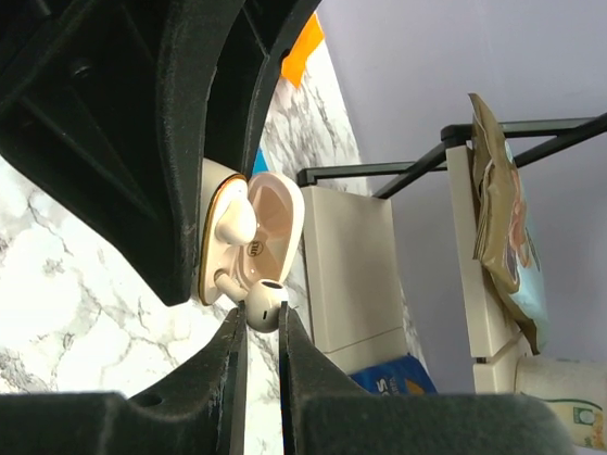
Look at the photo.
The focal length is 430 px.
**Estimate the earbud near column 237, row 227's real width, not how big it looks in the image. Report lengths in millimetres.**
Looks like 11 mm.

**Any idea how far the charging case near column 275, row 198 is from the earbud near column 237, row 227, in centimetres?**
Approximately 1.9 cm.

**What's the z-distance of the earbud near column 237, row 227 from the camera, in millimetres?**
Somewhere near 135 mm.

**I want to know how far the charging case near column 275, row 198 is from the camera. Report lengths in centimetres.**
Looks like 14.6 cm.

